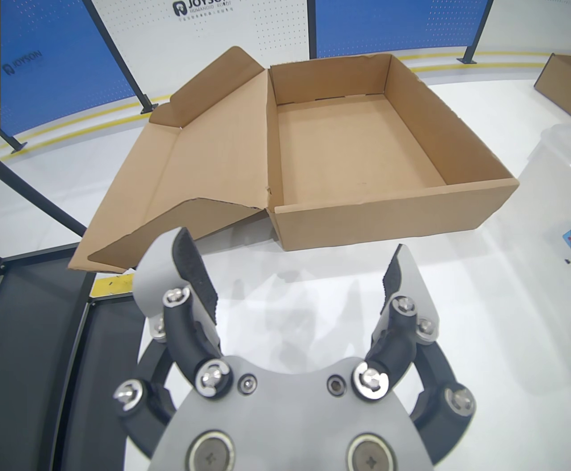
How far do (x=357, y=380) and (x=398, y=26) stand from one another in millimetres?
2326

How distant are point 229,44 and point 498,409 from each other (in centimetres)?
199.9

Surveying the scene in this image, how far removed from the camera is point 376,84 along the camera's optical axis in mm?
366

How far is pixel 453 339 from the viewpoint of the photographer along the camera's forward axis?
0.554 feet

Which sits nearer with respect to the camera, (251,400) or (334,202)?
(251,400)

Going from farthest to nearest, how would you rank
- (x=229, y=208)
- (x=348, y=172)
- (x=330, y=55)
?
1. (x=330, y=55)
2. (x=348, y=172)
3. (x=229, y=208)

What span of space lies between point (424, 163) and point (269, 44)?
1.755 meters

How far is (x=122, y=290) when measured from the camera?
0.386 m

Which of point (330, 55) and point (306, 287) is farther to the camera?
point (330, 55)

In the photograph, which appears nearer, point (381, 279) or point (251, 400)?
point (251, 400)

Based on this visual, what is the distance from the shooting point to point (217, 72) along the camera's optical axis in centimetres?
33.6

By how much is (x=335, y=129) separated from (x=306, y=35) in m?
1.680

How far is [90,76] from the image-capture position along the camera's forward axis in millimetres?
1339

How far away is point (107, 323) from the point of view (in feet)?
1.153

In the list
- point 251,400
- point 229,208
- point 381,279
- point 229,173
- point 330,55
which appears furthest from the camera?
point 330,55

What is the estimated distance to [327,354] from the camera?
17.7cm

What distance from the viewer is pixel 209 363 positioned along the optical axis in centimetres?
6.3

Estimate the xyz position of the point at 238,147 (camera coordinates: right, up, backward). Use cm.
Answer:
(-5.3, 10.6, -25.3)

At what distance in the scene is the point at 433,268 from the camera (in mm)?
203

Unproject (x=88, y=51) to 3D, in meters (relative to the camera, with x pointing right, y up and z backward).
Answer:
(-1.250, 1.192, -1.219)

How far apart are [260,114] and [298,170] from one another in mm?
85

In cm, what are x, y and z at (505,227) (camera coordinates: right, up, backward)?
(24.1, 1.0, -21.5)

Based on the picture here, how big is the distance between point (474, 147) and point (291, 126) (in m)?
0.250
